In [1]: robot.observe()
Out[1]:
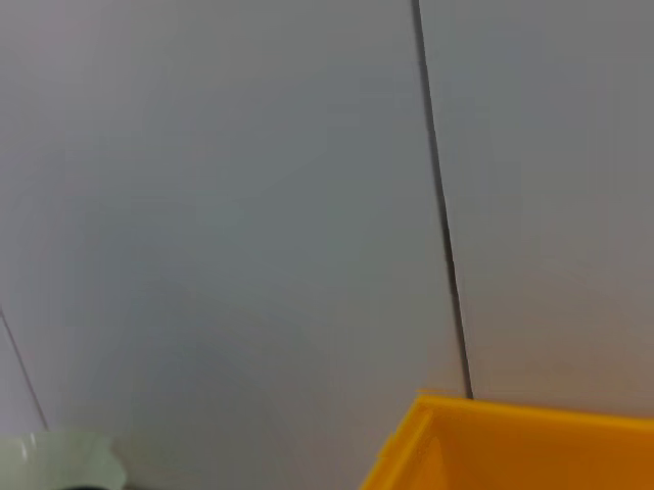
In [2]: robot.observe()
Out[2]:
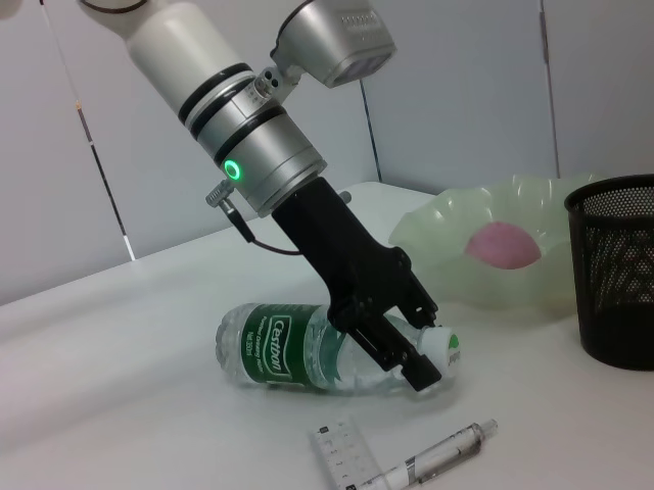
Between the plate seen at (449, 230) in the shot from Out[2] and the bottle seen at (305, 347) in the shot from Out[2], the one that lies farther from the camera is the plate.
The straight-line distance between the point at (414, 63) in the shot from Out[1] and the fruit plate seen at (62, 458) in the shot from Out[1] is 43.8 cm.
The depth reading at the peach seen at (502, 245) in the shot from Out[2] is 51.5 cm.
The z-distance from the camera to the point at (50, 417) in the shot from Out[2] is 49.8 cm.
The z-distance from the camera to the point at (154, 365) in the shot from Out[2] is 54.5 cm.
